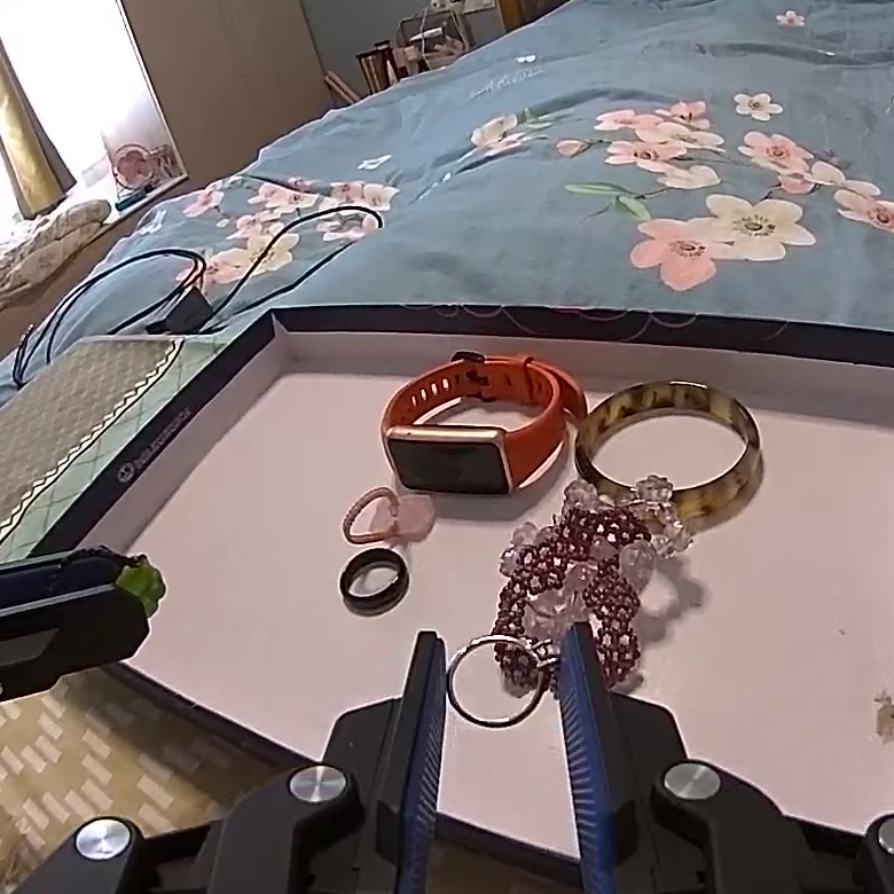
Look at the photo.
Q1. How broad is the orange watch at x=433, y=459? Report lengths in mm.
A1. 70 millimeters

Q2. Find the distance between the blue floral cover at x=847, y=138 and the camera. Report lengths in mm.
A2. 659 millimeters

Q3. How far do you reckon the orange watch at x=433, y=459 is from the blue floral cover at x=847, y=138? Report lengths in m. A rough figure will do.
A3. 0.71 meters

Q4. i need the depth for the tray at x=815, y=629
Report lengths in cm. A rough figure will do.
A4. 17 centimeters

